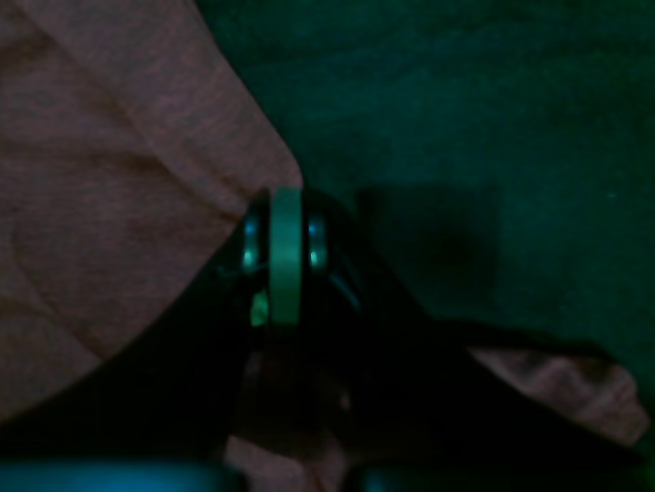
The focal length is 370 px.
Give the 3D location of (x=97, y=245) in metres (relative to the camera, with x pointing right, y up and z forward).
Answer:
(-0.077, 0.000, 0.119)

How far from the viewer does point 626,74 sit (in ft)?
0.349

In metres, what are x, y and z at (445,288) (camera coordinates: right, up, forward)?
(0.037, -0.013, 0.122)

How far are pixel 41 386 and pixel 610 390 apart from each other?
19.3 cm

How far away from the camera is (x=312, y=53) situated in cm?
10.9

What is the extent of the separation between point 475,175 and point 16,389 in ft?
0.592

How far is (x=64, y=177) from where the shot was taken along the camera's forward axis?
115mm

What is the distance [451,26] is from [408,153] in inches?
1.38

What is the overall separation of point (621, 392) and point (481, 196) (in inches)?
2.86

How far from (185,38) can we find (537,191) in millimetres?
111

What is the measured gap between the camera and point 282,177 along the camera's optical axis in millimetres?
110

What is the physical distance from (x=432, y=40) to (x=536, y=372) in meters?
0.101

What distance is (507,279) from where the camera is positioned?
0.394ft

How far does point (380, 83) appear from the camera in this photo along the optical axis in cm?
11.0

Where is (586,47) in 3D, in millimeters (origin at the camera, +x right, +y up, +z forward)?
(69, 53, 106)

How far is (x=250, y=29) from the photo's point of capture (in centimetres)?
10.9

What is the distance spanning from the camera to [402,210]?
118 mm

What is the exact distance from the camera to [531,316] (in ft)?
0.400
